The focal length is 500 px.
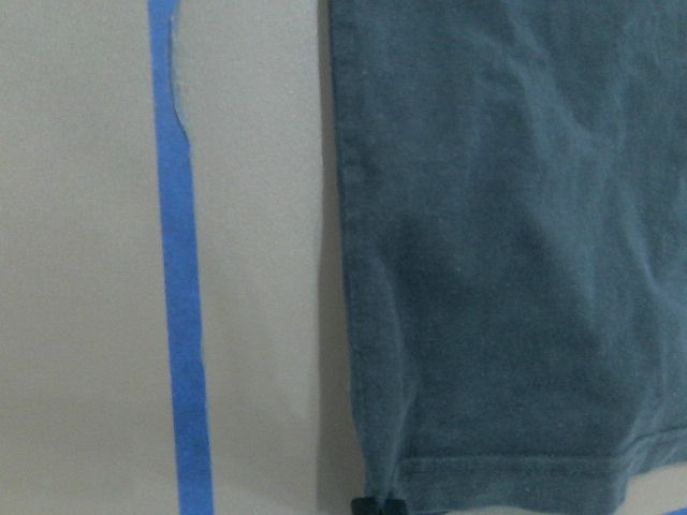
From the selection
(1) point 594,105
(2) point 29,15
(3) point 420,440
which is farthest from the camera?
(1) point 594,105

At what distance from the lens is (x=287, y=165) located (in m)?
0.161

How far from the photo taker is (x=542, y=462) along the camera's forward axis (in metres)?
0.184

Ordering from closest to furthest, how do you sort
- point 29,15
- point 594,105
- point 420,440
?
point 29,15 → point 420,440 → point 594,105

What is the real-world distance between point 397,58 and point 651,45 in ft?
0.385

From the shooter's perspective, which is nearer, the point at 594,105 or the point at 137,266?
the point at 137,266

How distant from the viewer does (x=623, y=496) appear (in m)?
0.193

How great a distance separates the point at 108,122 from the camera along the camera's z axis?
14.5 cm

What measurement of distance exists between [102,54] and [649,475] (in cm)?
26.4

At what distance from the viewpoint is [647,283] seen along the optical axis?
0.204 metres

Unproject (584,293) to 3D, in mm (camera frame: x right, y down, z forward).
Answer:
(91, 12, 188)

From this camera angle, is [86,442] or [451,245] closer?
[86,442]

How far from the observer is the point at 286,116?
0.161 meters

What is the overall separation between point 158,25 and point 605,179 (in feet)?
0.569

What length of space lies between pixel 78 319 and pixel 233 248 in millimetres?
48

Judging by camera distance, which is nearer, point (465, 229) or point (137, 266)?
point (137, 266)

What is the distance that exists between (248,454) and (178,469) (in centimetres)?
2.1

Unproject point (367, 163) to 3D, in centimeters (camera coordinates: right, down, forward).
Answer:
(0.8, -3.2, 16.7)

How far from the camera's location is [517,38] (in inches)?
7.28

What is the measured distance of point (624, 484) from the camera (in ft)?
0.633

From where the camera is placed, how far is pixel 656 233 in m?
0.210

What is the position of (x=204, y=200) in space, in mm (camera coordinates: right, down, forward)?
(-43, -19, 154)
